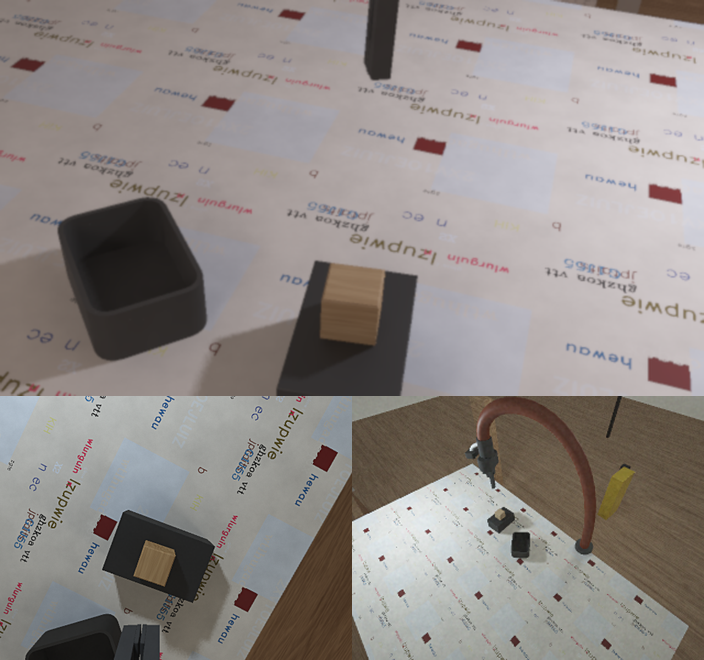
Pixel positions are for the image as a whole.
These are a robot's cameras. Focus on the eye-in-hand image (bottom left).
can u tell if the box near (182, 544) is left or right of gripper right
Relative to the gripper, how far over to the left or right is the cube near (155, 563), in millimeters? A rough figure will do. Just the number. Use signs: + is right. 4
What's the hand-relative offset to the tray, in millimeters? A rough figure will do. Just the number. Count right and up and forward as positive. (-114, -153, 263)
